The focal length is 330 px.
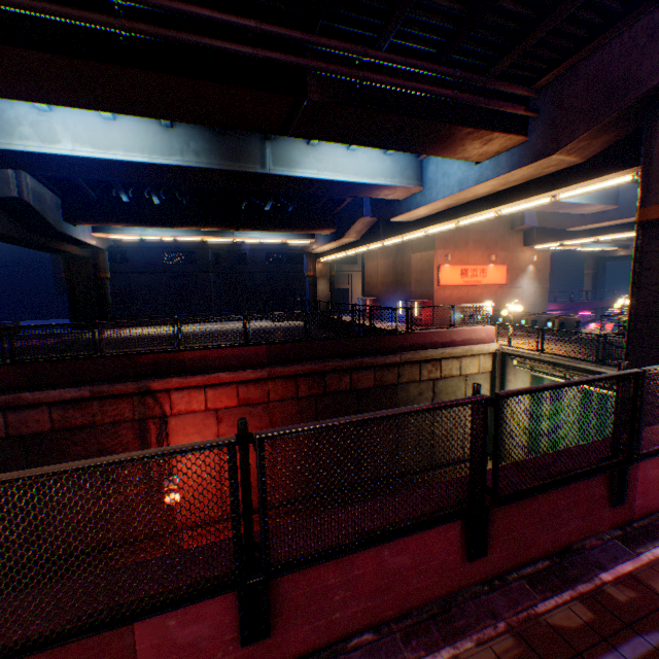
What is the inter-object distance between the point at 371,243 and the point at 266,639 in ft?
74.8

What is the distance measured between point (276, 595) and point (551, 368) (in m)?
15.4

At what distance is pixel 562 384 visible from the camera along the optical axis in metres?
3.44

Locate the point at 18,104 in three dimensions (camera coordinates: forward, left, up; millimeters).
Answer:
(10234, 9675, 6988)

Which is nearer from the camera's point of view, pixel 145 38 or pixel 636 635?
pixel 636 635

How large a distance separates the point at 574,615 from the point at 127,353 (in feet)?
43.8

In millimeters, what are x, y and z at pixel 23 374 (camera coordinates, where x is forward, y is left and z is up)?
(10750, 9994, -1461)

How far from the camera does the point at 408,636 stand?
3107 millimetres

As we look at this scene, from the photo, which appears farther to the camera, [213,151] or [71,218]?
[71,218]

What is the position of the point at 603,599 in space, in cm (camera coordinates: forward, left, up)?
(346, -288, -284)

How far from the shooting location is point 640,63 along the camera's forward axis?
24.8ft

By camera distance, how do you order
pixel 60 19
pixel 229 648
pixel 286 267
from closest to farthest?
pixel 229 648
pixel 60 19
pixel 286 267

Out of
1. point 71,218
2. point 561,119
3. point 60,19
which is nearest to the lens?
point 60,19

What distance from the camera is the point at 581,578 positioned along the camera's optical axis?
3.71 m

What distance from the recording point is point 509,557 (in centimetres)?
377

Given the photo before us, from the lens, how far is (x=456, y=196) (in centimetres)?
1370

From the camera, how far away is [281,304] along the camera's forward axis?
163 feet

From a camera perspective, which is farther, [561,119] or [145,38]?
[561,119]

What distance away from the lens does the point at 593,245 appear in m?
43.9

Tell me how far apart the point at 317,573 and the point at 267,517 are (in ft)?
3.01

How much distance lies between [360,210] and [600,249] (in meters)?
43.9

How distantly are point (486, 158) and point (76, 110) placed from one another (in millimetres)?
13971

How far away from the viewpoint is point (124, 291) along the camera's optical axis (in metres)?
39.6
